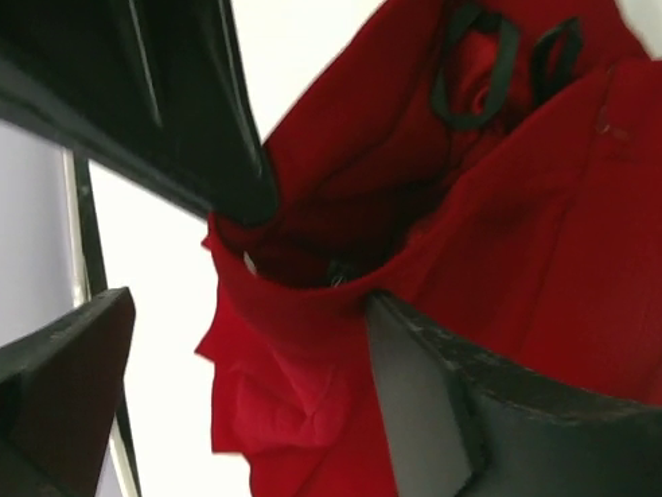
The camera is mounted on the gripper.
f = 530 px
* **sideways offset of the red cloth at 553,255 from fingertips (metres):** right 0.147
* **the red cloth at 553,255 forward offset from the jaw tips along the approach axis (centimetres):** 7.6
